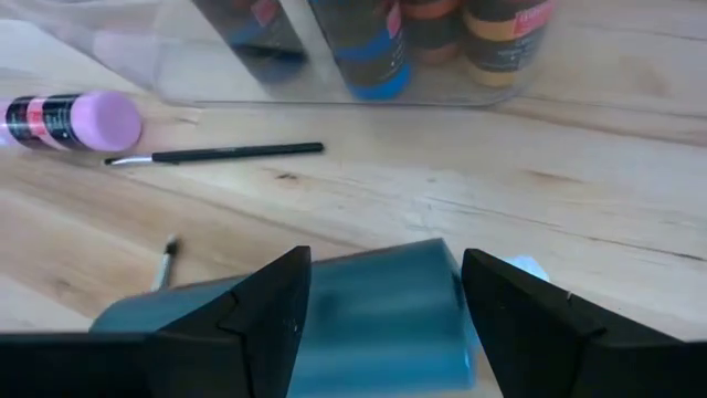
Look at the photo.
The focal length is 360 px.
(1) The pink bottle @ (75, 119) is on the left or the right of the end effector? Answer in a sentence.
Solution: To bring the tool in line with the pink bottle @ (75, 119), nudge it left.
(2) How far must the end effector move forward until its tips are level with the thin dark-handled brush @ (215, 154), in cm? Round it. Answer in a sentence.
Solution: The gripper's remaining advance to be level with the thin dark-handled brush @ (215, 154) is 10 cm.
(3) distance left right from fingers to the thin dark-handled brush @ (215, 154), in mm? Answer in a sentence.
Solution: The lateral offset of the thin dark-handled brush @ (215, 154) from the gripper fingertips is 88 mm left.
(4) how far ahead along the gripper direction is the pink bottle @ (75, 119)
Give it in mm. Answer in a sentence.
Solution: The pink bottle @ (75, 119) lies ahead of the gripper tips, along the gripper axis, by 99 mm.
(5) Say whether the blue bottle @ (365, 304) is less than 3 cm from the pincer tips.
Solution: yes
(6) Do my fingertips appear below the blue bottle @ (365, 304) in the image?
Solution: No.
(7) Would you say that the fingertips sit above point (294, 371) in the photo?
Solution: Yes.
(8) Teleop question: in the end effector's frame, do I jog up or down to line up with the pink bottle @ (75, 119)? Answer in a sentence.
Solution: For pointing at the pink bottle @ (75, 119), the required vertical shift in the end effector's frame is up.
